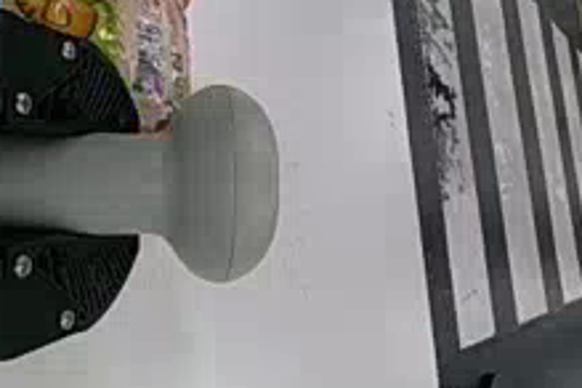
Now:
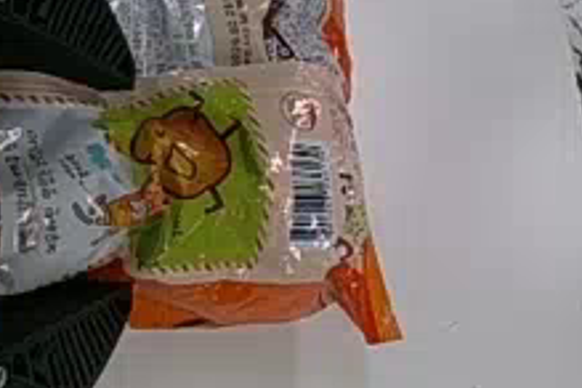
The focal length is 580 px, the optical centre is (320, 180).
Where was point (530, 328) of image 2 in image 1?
[335, 157]
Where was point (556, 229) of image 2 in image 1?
[361, 86]
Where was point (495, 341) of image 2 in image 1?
[307, 164]
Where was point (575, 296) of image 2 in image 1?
[373, 138]
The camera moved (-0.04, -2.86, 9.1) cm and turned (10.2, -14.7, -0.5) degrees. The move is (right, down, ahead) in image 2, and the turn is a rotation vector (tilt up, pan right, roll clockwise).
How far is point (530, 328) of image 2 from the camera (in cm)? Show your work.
In image 1: (335, 157)
Lens distortion: small
Without the rotation = (335, 157) rotated by (-10.2, 14.7, 0.5) degrees = (489, 263)
Parallax in y = 263 - 328 = -65 px
Pixels from centre = 263 - 180 = 83 px
Depth = (focal length × move down - pixels from centre × move ahead) / parallax = (580 × (-2.86) - 83 × 9.1) / (-65) = (-1658.8 - 755.3) / (-65) = -2414.1 / (-65) = 37.1 cm
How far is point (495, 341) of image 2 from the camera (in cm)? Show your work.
In image 1: (307, 164)
Lens distortion: small
Without the rotation = (307, 164) rotated by (-10.2, 14.7, 0.5) degrees = (459, 270)
Parallax in y = 270 - 341 = -71 px
Pixels from centre = 270 - 180 = 90 px
Depth = (focal length × move down - pixels from centre × move ahead) / parallax = (580 × (-2.86) - 90 × 9.1) / (-71) = (-1658.8 - 819) / (-71) = -2477.8 / (-71) = 34.9 cm
